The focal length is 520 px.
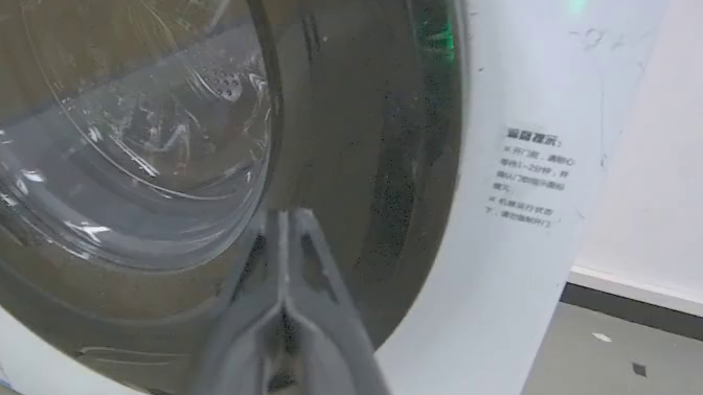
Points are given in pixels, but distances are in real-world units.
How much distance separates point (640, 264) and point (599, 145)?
0.675 meters

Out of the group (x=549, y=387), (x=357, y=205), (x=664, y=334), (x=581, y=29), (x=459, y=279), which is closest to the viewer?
(x=581, y=29)

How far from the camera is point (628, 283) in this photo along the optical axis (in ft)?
2.726

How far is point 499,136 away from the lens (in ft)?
0.793

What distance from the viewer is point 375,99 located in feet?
0.699

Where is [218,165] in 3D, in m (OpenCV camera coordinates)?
(-0.092, -0.022, 0.347)

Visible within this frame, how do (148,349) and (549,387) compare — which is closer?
(148,349)

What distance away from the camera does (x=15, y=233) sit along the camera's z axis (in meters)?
0.383

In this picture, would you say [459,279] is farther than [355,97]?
Yes

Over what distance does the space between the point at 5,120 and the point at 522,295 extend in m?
0.396

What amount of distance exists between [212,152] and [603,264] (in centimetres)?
68.9

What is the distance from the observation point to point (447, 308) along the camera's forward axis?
30.1 cm

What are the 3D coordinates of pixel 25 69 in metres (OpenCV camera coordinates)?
(-0.251, -0.100, 0.365)

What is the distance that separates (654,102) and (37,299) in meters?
0.741

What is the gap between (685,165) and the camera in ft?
2.394

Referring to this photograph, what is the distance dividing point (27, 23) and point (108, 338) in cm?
24.5

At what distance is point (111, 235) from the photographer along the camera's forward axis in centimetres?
38.7

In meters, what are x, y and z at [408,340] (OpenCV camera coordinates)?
(0.034, 0.088, 0.324)

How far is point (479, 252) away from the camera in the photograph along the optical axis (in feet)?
0.903

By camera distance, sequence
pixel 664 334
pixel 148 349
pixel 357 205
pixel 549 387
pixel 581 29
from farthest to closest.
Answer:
1. pixel 664 334
2. pixel 549 387
3. pixel 148 349
4. pixel 357 205
5. pixel 581 29

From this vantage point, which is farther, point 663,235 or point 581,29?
point 663,235

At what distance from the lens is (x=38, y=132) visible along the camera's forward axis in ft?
1.268

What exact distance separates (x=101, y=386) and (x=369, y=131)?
1.439 feet
